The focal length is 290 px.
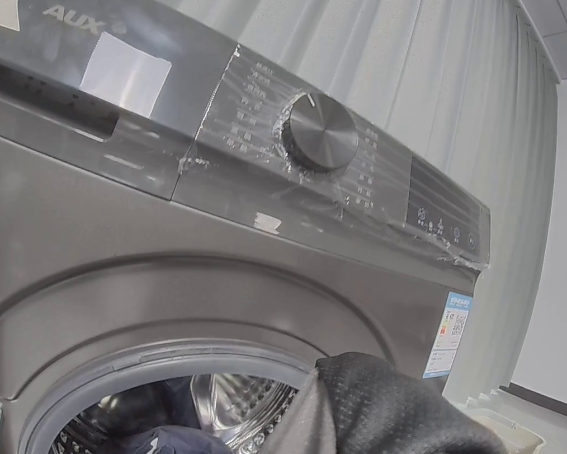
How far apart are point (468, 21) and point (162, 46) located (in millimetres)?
1728

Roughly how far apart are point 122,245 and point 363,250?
0.588 ft

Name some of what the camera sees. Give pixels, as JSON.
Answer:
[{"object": "cloth", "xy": [409, 424]}]

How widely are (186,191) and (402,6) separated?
1266 millimetres

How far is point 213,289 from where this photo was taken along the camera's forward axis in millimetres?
203

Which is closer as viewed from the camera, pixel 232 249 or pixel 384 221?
pixel 232 249

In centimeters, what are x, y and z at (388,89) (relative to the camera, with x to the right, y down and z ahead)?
(36.5, -49.5, 92.7)

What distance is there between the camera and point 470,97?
1144mm

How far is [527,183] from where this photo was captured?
151.5 centimetres

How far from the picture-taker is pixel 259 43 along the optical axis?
0.73 meters

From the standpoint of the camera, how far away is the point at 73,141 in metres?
0.15

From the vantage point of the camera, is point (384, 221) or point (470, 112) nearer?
point (384, 221)

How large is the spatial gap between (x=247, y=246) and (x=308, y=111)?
102 millimetres

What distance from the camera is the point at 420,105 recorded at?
99.5 centimetres

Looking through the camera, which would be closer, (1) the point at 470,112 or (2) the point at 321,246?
(2) the point at 321,246

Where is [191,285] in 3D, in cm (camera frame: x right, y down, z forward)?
(-6.3, 3.9, 19.6)

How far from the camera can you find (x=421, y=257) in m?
0.27

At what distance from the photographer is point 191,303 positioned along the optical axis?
0.653 feet
